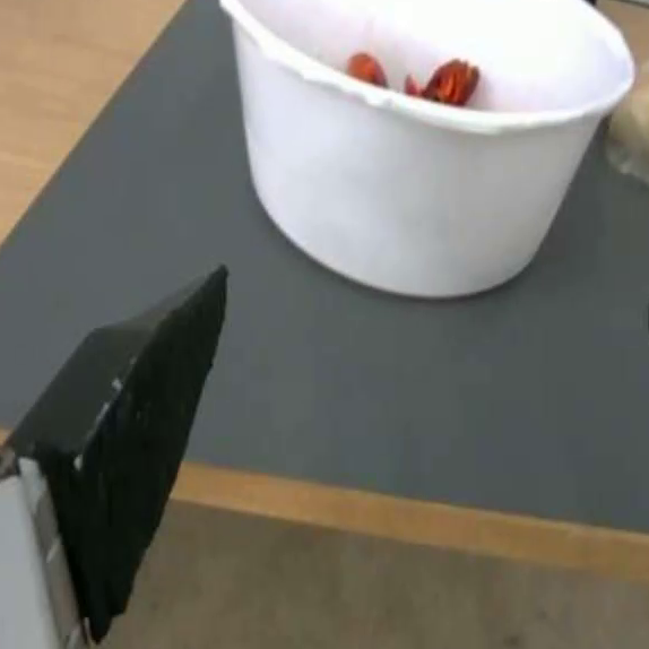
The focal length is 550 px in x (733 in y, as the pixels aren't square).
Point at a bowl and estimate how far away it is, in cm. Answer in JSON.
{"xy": [418, 197], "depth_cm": 24.9}
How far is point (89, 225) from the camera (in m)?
0.285
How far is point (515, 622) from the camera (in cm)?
100.2
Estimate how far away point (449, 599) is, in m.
1.008
